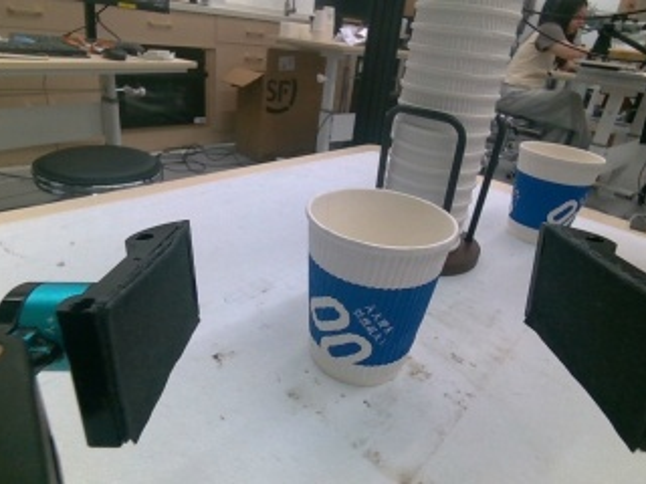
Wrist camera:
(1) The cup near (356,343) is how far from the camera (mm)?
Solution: ~226 millimeters
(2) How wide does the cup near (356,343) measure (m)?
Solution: ~0.063 meters
